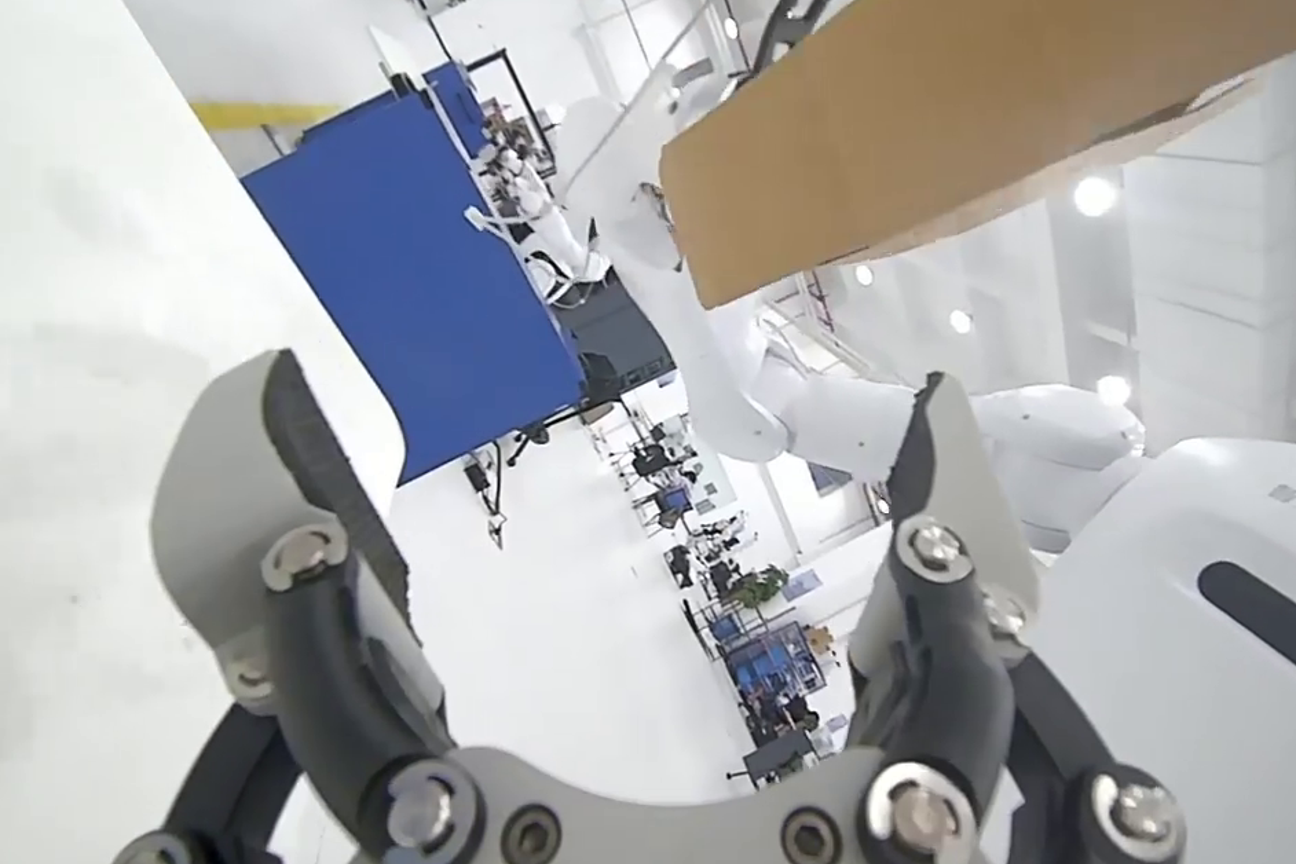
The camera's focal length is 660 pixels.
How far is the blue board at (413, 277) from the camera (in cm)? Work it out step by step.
Real size: about 61.9 cm
Endpoints: (330, 121), (499, 436)
Size in the image = sqrt((499 - 330)^2 + (436 - 121)^2) = 357 px
Distance from the camera = focal length * real size / size in the image = 660 * 61.9 / 357 = 114.4 cm
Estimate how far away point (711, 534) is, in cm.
697.4
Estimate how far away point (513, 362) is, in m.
1.239
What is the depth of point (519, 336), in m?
1.222
